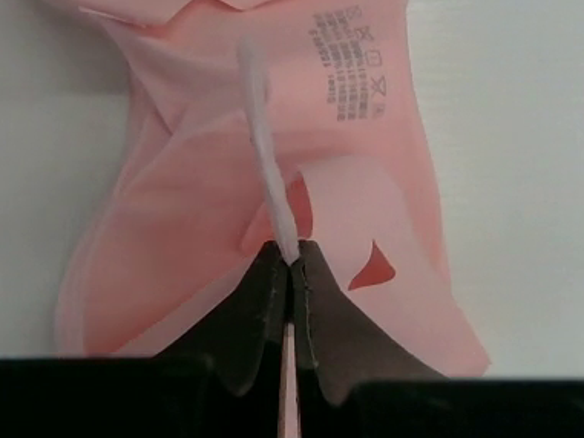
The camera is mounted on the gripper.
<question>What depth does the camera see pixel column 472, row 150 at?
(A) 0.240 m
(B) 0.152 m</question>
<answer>A</answer>
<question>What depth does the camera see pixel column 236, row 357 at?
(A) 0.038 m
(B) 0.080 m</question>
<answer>B</answer>
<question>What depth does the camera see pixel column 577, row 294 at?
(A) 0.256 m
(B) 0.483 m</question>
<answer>A</answer>
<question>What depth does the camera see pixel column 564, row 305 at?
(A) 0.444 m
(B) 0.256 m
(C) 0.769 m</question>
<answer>B</answer>
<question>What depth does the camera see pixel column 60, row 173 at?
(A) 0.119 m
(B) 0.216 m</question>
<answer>B</answer>
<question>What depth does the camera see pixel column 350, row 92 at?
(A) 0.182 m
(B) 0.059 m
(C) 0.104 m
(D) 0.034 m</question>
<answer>A</answer>
